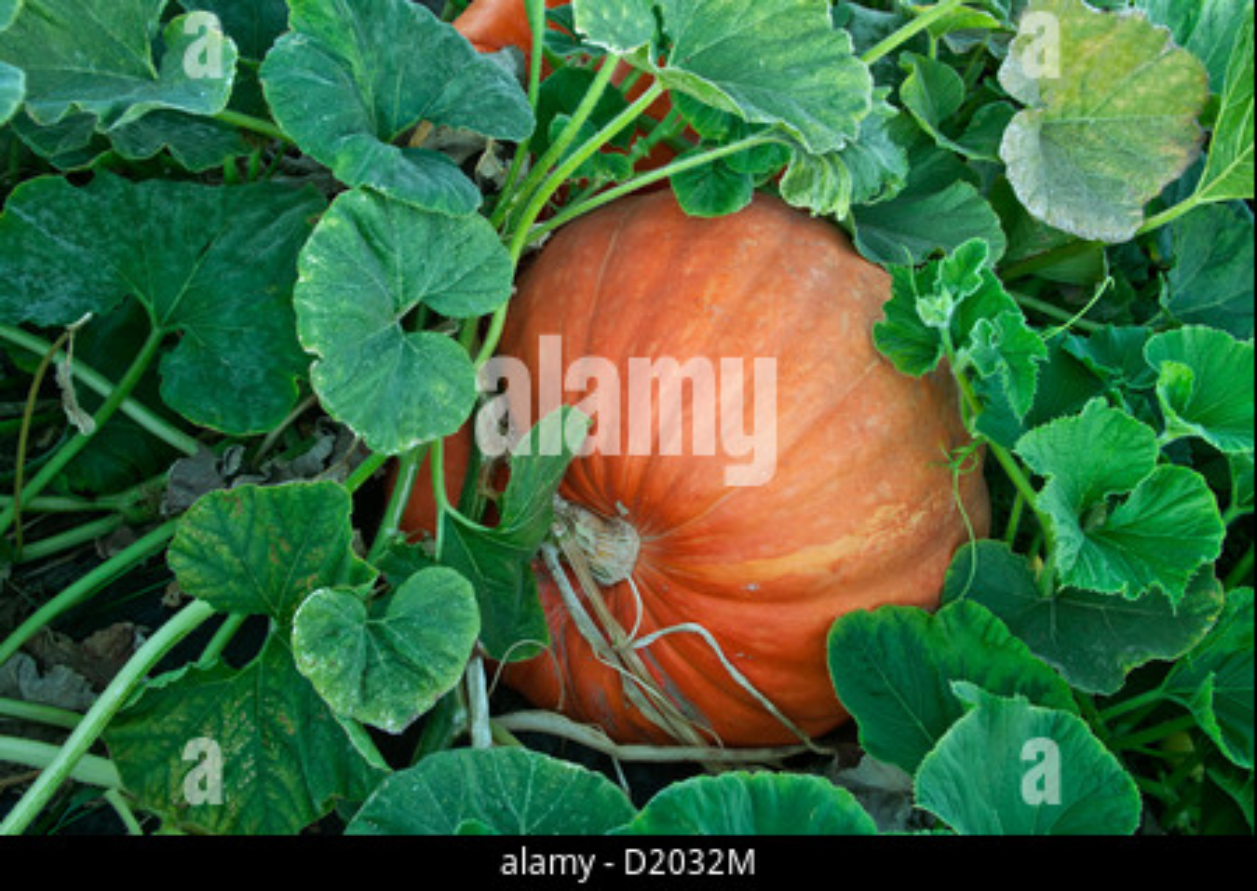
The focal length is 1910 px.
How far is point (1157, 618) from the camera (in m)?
1.335
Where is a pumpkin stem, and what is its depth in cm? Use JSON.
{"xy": [601, 540], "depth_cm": 141.8}
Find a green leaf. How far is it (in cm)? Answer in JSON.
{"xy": [493, 797], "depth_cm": 118.9}
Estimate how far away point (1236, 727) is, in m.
1.307
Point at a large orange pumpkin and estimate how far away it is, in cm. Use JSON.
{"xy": [685, 512], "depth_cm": 136.6}
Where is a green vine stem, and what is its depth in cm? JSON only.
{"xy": [593, 205], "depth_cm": 137.0}
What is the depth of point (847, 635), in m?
1.340
